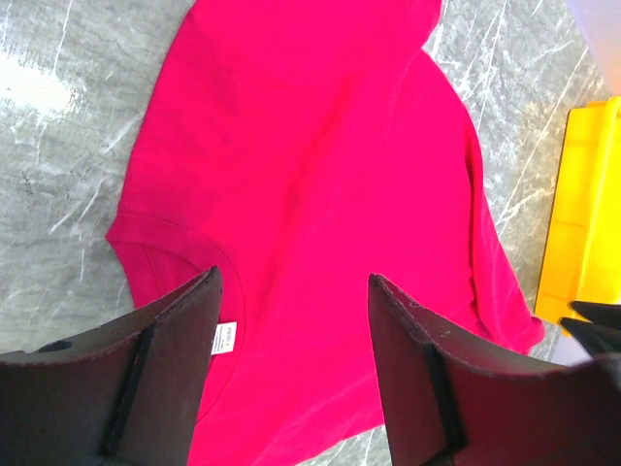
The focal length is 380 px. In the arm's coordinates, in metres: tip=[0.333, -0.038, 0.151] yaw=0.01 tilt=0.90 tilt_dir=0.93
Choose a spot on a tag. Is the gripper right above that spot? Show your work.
Tag: at (225, 330)
Where the gripper would land: (179, 227)
Gap right in the picture ≈ 0.030 m
Gap up in the picture ≈ -0.083 m
Picture right, in the arm's axes = (cos(yaw), sin(yaw)) = (cos(0.01), sin(0.01)) = (1.000, 0.010)
Picture up, in the arm's axes = (-sin(yaw), cos(yaw)) = (-0.010, 1.000)
Move = gap right × picture right + gap up × picture up = 0.030 × (1.000, 0.010) + (-0.083) × (-0.010, 1.000) = (0.031, -0.083) m
Goal = tip + move = (0.333, -0.038) + (0.031, -0.083) = (0.364, -0.121) m
Distance to move = √(0.031² + (-0.083)²) = 0.089 m
Lined up (within 0.02 m)? 0.089 ≥ 0.02, so no
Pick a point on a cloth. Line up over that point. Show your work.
Cloth: at (305, 162)
Where the gripper would land: (179, 227)
Gap right in the picture ≈ 0.098 m
Gap up in the picture ≈ 0.043 m
Picture right, in the arm's axes = (cos(yaw), sin(yaw)) = (cos(0.01), sin(0.01)) = (1.000, 0.010)
Picture up, in the arm's axes = (-sin(yaw), cos(yaw)) = (-0.010, 1.000)
Move = gap right × picture right + gap up × picture up = 0.098 × (1.000, 0.010) + 0.043 × (-0.010, 1.000) = (0.098, 0.044) m
Goal = tip + move = (0.333, -0.038) + (0.098, 0.044) = (0.431, 0.006) m
Distance to move = √(0.098² + 0.044²) = 0.107 m
Already lined up (within 0.02 m)? 0.107 ≥ 0.02, so no
